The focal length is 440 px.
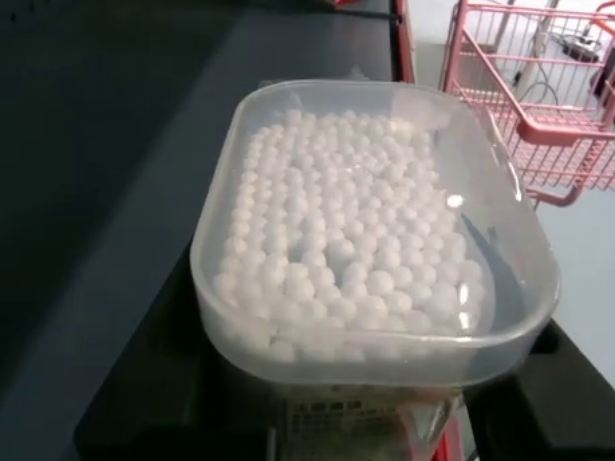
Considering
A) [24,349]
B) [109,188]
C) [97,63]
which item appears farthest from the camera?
[97,63]

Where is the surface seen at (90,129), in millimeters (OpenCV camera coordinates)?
(-123, -57, 245)

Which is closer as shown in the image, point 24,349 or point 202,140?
point 24,349

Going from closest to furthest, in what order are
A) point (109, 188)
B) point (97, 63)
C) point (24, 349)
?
point (24, 349) → point (109, 188) → point (97, 63)

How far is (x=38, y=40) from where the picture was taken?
1.070ft

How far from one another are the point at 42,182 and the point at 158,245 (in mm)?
75

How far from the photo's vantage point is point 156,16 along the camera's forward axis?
0.376 m

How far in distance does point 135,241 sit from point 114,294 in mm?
28

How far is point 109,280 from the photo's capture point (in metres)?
0.175

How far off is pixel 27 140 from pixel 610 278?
156.6 centimetres

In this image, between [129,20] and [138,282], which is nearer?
[138,282]

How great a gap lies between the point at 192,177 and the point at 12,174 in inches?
3.48

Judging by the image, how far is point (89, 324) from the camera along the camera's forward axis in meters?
0.161

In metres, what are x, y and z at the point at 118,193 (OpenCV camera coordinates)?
(-0.091, -0.018, 0.210)

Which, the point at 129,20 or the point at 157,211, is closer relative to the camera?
the point at 157,211

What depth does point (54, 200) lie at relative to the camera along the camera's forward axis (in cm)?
20.4

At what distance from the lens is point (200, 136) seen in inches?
9.84

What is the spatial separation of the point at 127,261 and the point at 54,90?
162 millimetres

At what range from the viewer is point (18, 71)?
0.949 feet

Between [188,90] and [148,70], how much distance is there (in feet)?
0.136

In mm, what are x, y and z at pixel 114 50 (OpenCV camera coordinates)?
(-142, -133, 321)

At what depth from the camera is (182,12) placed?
38.5 cm

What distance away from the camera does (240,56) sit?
1.074ft
